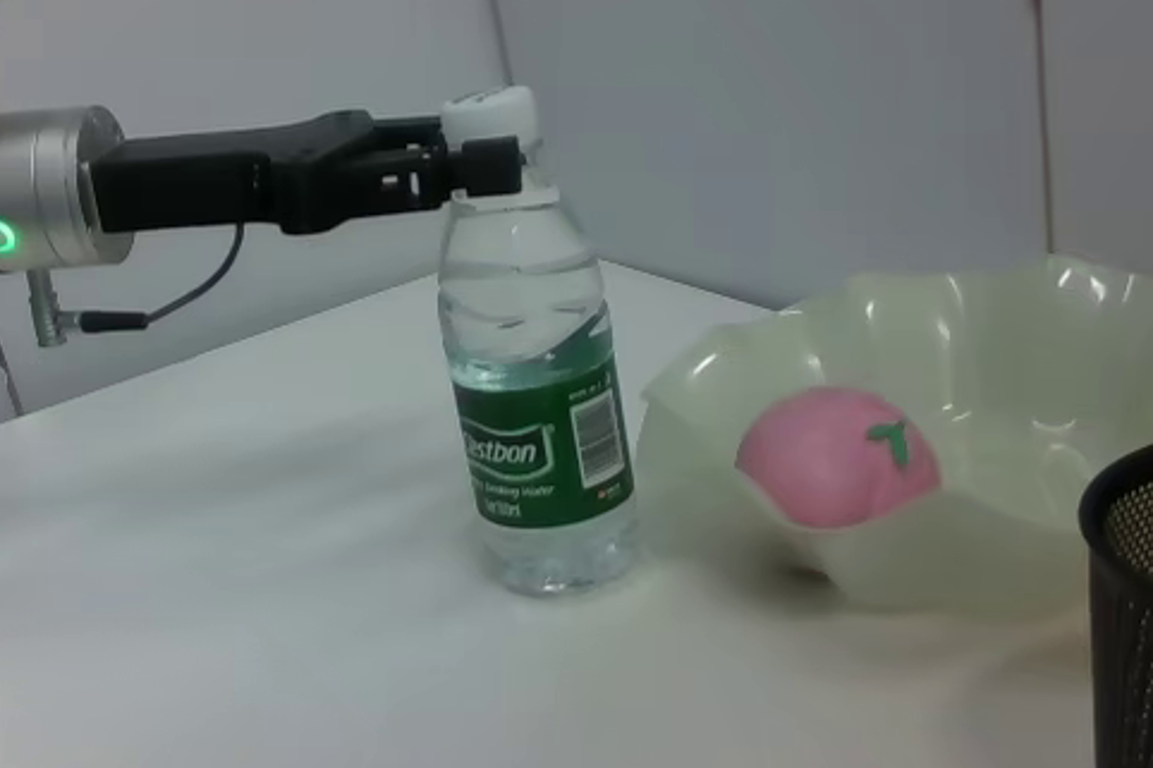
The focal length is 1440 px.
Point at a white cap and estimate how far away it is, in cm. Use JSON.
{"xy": [501, 113], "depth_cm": 47.8}
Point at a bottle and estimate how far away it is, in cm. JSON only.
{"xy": [522, 293], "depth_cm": 49.2}
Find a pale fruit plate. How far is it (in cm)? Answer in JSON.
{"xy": [1017, 367], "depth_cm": 57.4}
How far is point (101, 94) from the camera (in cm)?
86.3
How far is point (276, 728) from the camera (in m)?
0.500
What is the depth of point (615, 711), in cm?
46.6
